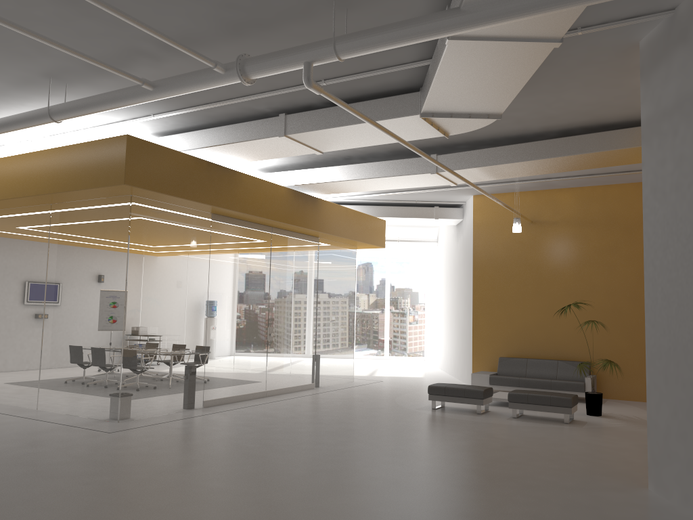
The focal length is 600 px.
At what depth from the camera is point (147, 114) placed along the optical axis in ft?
29.3

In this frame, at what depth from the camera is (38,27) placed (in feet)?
20.4

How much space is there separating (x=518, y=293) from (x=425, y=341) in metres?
8.80

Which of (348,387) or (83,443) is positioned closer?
(83,443)

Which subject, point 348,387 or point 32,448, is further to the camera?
point 348,387

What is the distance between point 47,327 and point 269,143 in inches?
180

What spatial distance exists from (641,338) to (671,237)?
7.56 meters

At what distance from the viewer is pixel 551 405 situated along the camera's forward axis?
945 cm

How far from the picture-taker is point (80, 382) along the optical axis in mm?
8981

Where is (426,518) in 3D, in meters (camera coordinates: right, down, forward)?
(0.64, 2.07, 4.82)

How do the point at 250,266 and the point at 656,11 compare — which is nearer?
the point at 656,11

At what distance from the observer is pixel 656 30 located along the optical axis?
587 cm

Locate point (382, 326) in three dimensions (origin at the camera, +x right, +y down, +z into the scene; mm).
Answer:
(1303, 2421, 22017)

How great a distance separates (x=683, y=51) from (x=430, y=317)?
1602 centimetres

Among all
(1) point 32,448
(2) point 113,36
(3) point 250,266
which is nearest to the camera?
(2) point 113,36

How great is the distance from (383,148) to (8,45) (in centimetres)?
581

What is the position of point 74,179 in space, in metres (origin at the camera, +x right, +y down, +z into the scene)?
(-3.92, -1.16, 8.65)

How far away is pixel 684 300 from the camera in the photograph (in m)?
5.28

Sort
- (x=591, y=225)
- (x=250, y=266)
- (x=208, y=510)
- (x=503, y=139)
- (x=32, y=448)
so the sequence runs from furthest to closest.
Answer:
1. (x=591, y=225)
2. (x=250, y=266)
3. (x=503, y=139)
4. (x=32, y=448)
5. (x=208, y=510)

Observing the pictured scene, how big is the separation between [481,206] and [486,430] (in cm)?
677

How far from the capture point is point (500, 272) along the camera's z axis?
13.8 metres

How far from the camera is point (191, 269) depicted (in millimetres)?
9839

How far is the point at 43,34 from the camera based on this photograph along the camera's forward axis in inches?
251
